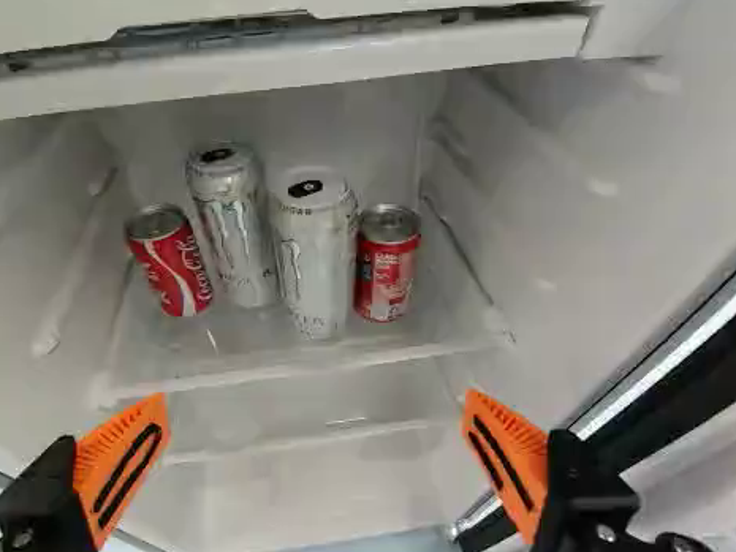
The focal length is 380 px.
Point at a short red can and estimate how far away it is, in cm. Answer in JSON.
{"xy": [168, 260], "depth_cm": 34.0}
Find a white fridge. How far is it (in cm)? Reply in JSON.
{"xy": [268, 533], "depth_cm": 59.9}
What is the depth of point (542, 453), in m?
0.134
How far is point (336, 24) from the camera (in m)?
0.169
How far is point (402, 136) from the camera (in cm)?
47.4
